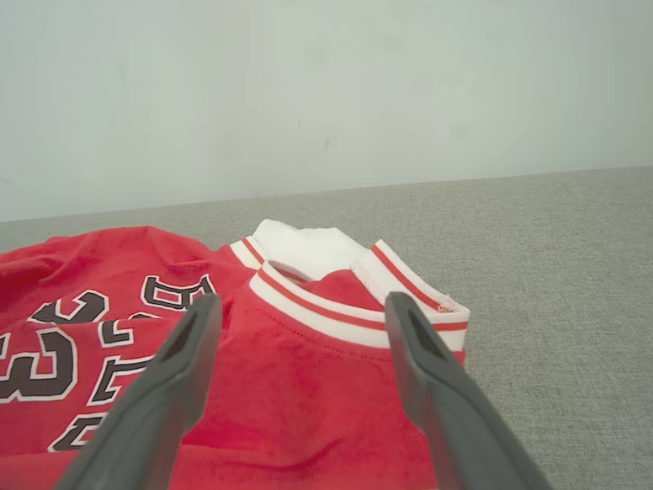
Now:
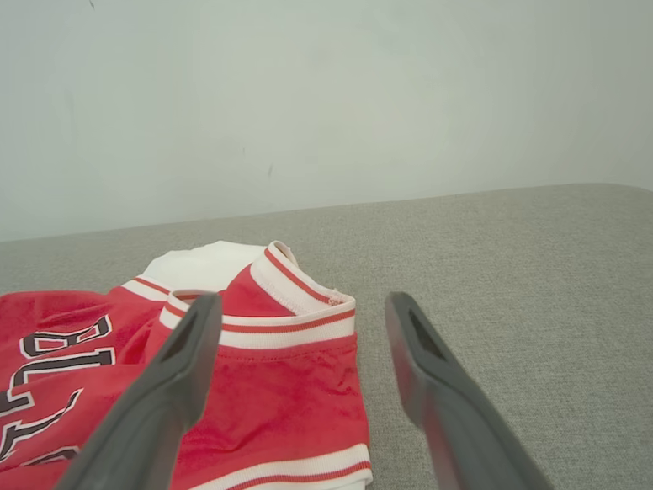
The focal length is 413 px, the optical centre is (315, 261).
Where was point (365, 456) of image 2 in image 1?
out of view
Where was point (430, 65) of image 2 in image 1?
[514, 24]
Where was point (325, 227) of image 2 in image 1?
[393, 209]
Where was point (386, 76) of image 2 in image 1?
[463, 37]
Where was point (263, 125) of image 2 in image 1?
[322, 94]
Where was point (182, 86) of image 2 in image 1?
[236, 52]
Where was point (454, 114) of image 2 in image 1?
[539, 82]
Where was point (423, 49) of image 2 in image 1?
[508, 5]
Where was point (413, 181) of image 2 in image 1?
[486, 157]
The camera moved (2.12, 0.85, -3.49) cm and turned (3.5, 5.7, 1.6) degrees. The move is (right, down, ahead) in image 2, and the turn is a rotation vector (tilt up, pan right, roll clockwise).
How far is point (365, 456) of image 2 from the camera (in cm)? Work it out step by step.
In image 1: out of view, so can't triangulate
Depth by eye ≈ 18.8 cm
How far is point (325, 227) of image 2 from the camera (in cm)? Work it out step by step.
In image 1: (393, 209)
Lens distortion: small
Without the rotation = (393, 209) rotated by (-3.5, -5.7, -1.6) degrees = (350, 233)
Shift in x = 350 − 325 = 25 px
Pixels from centre = 350 − 315 = 35 px
Depth = (focal length × move right − pixels from centre × move ahead) ÷ shift = (413 × 2.12 − 35 × (-3.49)) ÷ 25 = (875.56 − (-122.15)) ÷ 25 = 997.71 ÷ 25 = 39.9 cm
